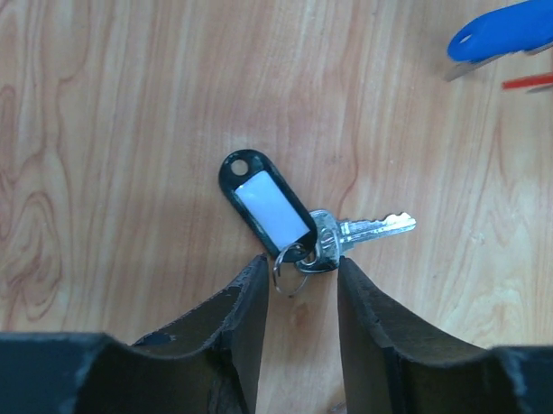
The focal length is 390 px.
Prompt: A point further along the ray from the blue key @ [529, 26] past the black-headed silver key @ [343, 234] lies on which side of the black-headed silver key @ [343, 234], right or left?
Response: left

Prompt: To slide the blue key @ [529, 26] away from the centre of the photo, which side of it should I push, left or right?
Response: left

